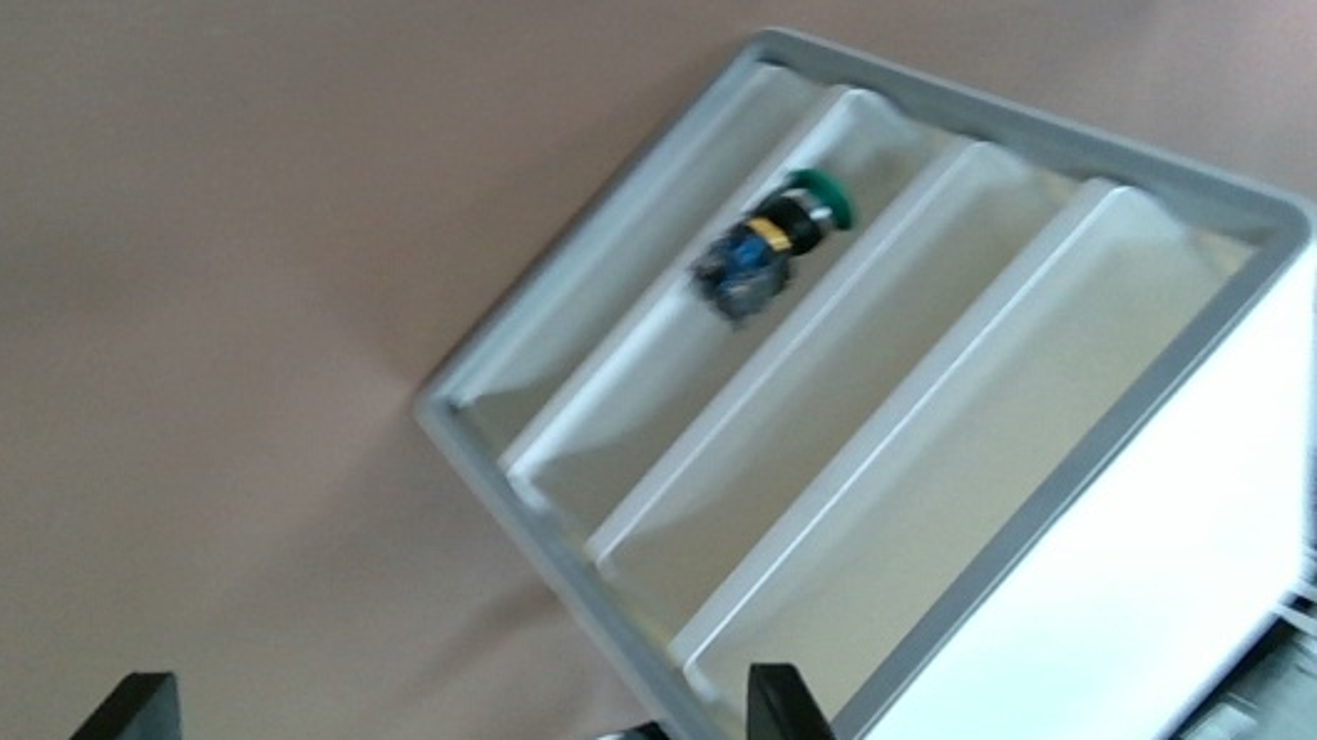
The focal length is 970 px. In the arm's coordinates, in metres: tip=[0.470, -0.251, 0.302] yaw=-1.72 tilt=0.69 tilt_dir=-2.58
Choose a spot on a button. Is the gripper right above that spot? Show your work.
Button: pixel (779, 239)
Where the gripper would land: (136, 115)
Error right in the image ≈ 0.250 m
Error up in the image ≈ -0.074 m
Image right, in the arm's axes = (cos(yaw), sin(yaw)) = (cos(-1.72), sin(-1.72)) = (-0.149, -0.989)
Image up, in the arm's axes = (-sin(yaw), cos(yaw)) = (0.989, -0.149)
Move = error right × image right + error up × image up = 0.250 × (-0.149, -0.989) + (-0.074) × (0.989, -0.149) = (-0.110, -0.236) m
New position = tip + move = (0.470, -0.251) + (-0.110, -0.236) = (0.360, -0.487) m
Distance to move = √((-0.110)² + (-0.236)²) = 0.260 m
Lined up (within 0.02 m)? 0.260 ≥ 0.02, so no
